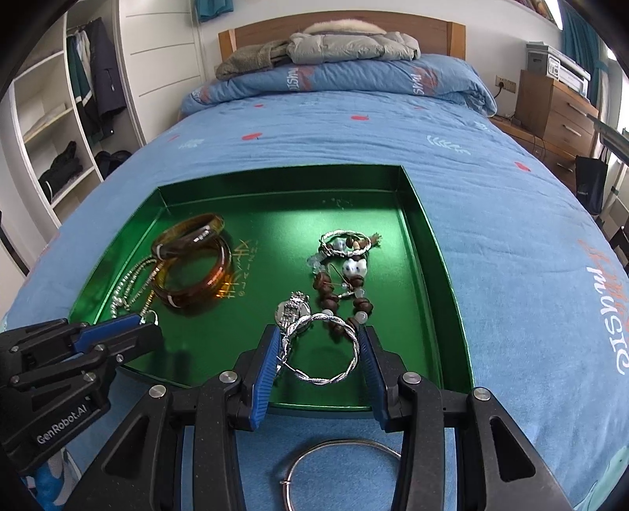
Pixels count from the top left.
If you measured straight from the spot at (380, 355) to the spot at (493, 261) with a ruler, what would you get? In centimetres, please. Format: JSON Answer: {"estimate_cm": 16.0}
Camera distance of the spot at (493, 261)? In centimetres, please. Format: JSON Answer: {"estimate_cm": 17.7}
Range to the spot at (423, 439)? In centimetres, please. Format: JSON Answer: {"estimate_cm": 4.8}
